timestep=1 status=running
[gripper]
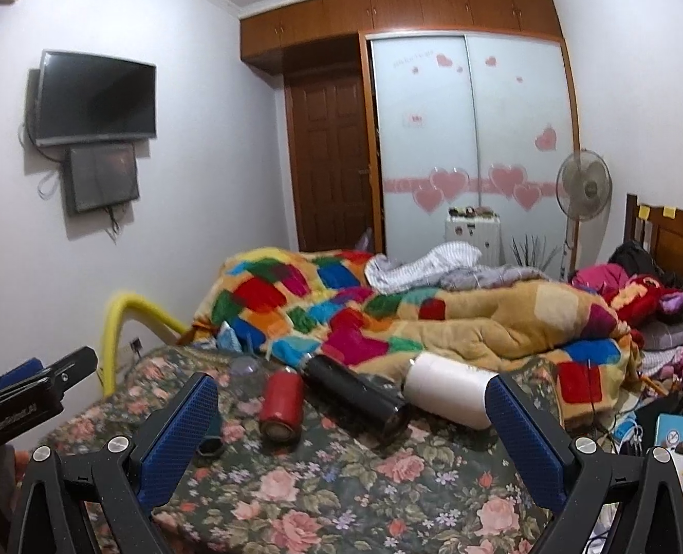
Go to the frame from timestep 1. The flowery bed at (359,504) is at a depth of 0.30 metres.
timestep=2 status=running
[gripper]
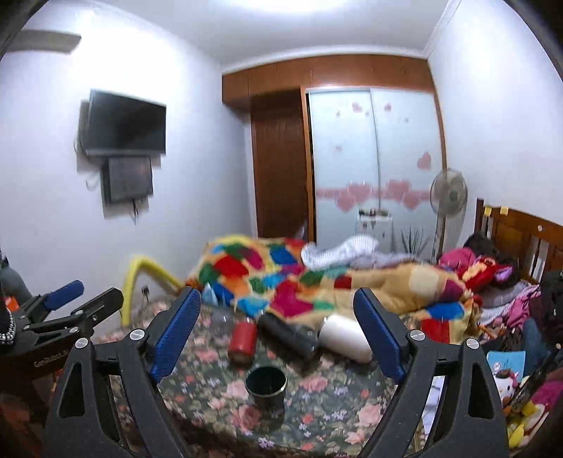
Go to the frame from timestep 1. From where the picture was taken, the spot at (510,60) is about 1.61 metres away.
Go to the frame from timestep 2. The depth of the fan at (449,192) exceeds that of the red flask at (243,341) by 0.88 metres.
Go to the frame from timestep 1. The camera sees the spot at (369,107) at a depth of 1.99 metres.
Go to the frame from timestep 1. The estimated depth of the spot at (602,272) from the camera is 1.04 metres.
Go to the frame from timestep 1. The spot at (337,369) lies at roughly 0.46 metres from the camera.
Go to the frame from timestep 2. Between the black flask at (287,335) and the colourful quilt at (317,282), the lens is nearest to the black flask.
